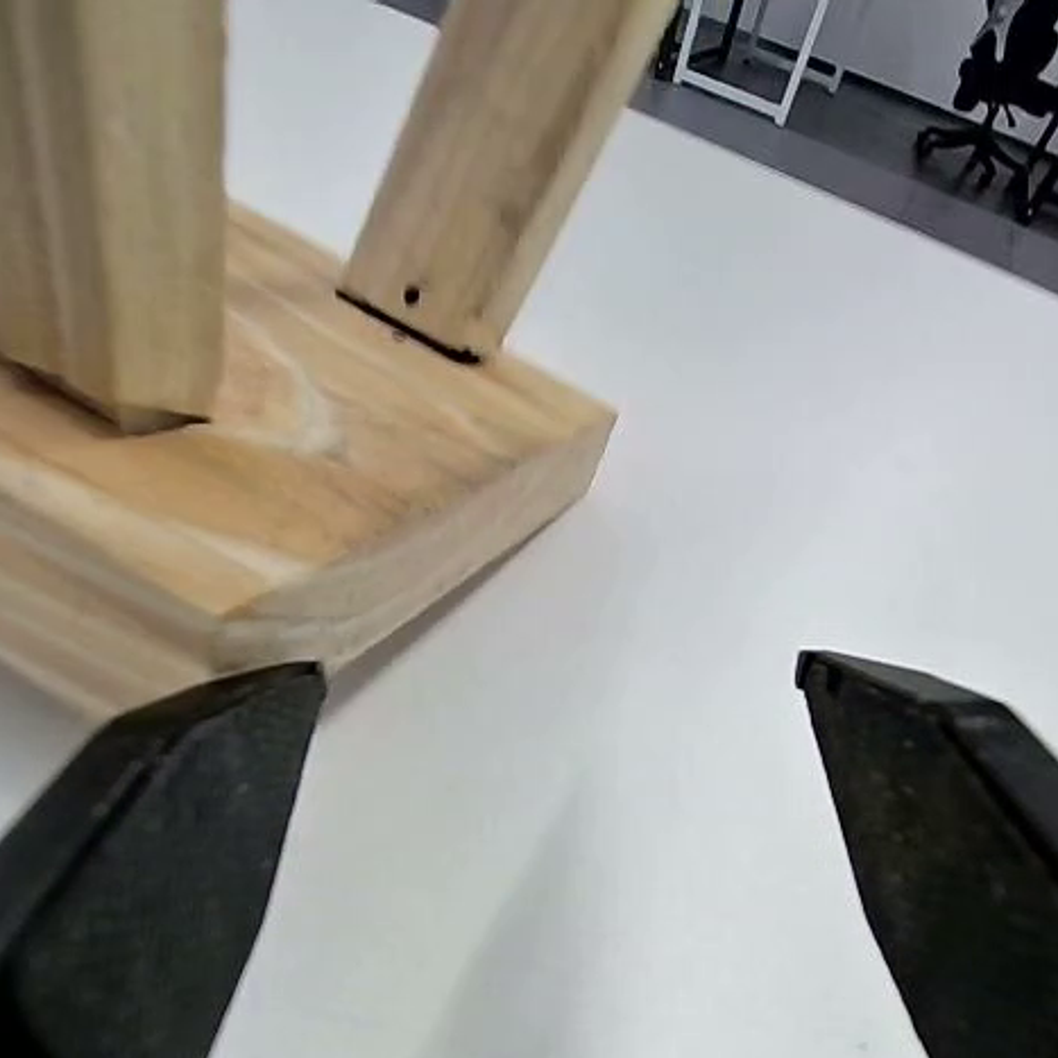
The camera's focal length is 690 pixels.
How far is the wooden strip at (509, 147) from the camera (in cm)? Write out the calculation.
Physical size: about 4.5 cm
Endpoints: (417, 100), (582, 185)
Apparent size = sqrt((582 - 417)^2 + (185 - 100)^2) = 186 px
Distance = focal length * physical size / apparent size = 690 * 4.5 / 186 = 16.7 cm
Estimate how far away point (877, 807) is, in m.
0.079
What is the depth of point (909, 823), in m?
0.072
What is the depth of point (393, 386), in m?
0.168
